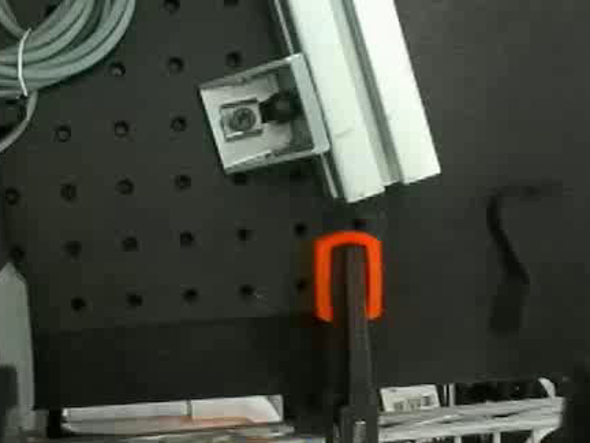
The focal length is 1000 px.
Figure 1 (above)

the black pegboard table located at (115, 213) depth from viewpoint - 44 centimeters.
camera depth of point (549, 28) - 48 centimeters.
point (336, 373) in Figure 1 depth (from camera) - 44 centimeters.
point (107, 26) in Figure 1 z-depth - 43 centimeters.
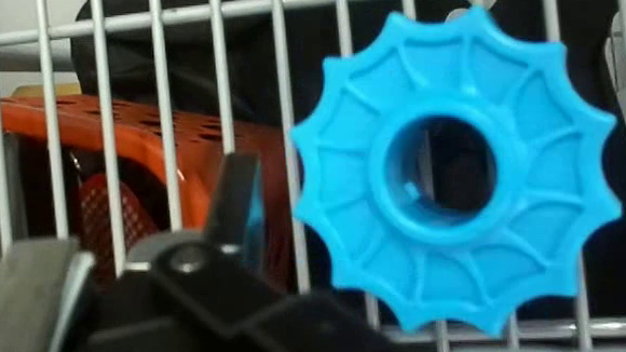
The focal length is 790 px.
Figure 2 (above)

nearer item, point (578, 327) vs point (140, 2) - Point (578, 327).
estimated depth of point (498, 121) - 20 centimeters.
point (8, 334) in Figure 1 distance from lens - 41 centimeters.
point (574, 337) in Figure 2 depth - 23 centimeters.
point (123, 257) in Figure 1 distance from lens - 44 centimeters.
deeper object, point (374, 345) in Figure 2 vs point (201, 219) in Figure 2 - Point (201, 219) in Figure 2.
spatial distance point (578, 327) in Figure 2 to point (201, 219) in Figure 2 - 21 centimeters.
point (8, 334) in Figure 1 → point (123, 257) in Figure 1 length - 6 centimeters.
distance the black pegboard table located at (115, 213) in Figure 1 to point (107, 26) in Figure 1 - 8 centimeters.
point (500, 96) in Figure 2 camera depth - 20 centimeters.
